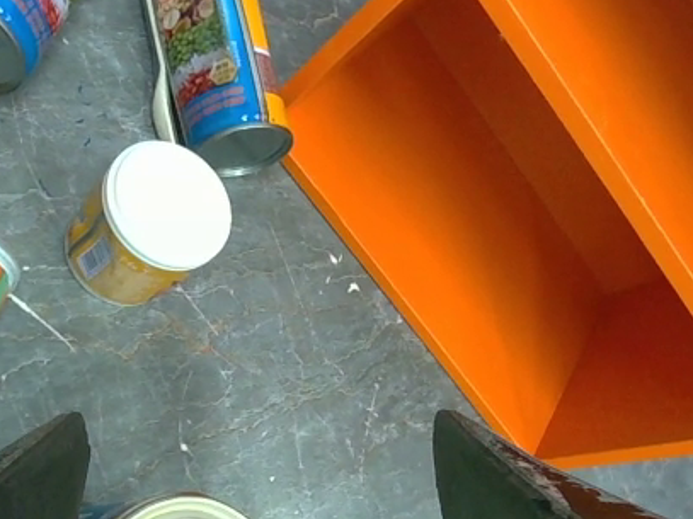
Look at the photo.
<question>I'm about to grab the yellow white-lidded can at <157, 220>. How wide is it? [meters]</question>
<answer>about 0.061 m</answer>
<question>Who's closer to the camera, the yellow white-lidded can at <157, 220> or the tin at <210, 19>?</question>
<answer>the yellow white-lidded can</answer>
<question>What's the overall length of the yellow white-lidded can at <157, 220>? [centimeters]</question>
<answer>about 9.1 cm</answer>
